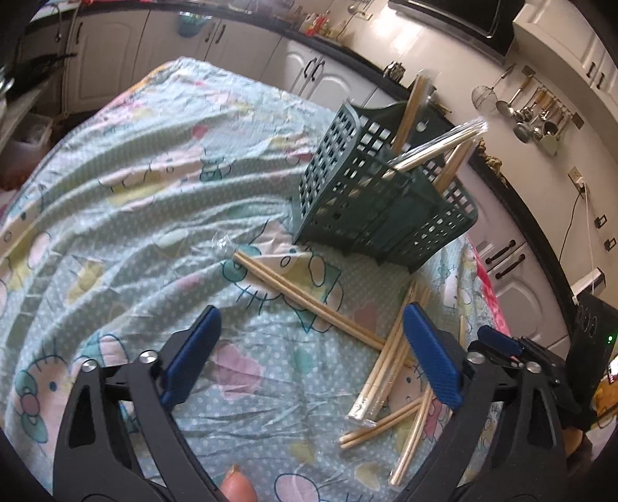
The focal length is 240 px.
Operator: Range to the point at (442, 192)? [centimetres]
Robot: 25.3
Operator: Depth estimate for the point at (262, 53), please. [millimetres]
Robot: 1083
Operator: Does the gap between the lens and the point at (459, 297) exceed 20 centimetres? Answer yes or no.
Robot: Yes
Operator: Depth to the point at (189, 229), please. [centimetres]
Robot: 17.1
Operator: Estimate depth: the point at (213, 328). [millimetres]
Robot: 98
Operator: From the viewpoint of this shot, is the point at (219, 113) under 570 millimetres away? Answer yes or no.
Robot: Yes
